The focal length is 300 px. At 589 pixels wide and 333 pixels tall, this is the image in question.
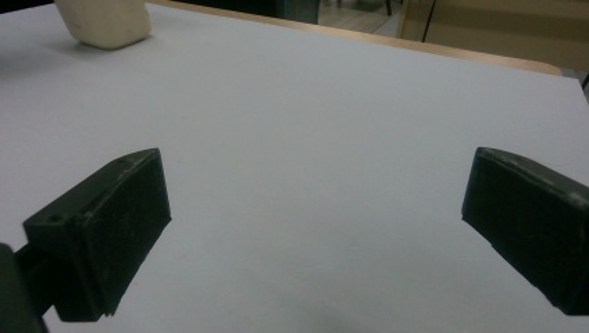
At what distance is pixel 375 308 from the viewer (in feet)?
0.449

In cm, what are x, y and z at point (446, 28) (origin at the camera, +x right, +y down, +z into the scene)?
(69.6, -63.2, 135.9)

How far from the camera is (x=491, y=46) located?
1309 mm

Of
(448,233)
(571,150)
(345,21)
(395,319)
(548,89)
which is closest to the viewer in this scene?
(395,319)

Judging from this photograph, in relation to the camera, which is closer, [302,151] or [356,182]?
[356,182]

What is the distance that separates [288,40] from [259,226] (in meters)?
0.312

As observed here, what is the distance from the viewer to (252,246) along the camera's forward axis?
163mm

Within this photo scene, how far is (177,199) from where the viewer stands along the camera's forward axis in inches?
7.48

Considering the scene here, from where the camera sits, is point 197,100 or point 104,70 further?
point 104,70

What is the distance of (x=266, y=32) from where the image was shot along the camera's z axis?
433 mm

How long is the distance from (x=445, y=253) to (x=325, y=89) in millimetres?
193

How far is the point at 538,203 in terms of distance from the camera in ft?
0.225

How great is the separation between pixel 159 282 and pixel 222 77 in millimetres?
233

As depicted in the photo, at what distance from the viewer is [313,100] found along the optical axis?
28.4 cm

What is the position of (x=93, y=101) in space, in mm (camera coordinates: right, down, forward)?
(-189, -62, 284)

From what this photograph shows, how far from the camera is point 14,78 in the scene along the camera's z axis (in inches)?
12.63

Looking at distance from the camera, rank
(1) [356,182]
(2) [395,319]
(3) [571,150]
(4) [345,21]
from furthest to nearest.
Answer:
(4) [345,21] → (3) [571,150] → (1) [356,182] → (2) [395,319]

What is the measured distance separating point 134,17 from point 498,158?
0.433 metres

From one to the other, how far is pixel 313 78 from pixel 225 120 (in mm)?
114

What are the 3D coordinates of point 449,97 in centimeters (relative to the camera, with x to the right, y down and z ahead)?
(14.9, -6.7, 28.7)

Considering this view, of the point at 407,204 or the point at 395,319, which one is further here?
the point at 407,204

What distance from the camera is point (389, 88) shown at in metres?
0.303

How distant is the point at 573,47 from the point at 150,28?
4.995 feet
